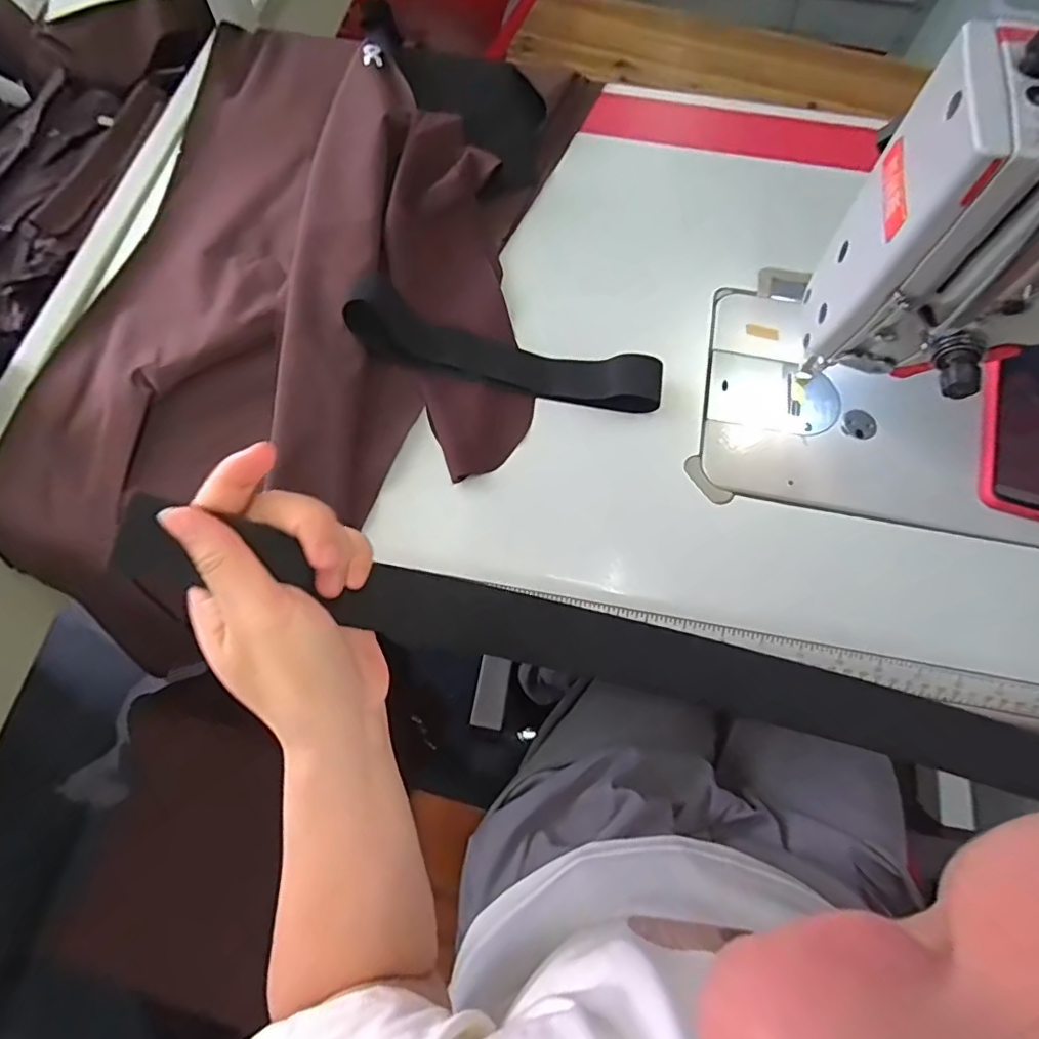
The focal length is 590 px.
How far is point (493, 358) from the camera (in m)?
0.40
